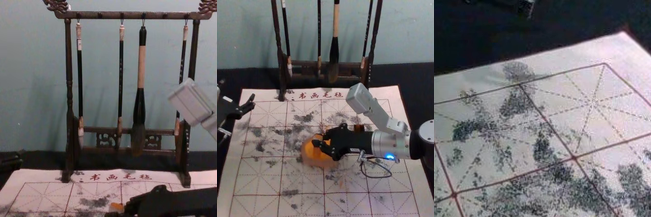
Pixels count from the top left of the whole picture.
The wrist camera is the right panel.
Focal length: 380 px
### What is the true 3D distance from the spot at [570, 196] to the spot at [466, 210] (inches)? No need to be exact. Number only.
3

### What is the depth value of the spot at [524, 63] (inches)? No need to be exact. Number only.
15

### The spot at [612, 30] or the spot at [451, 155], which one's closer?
spot at [451, 155]

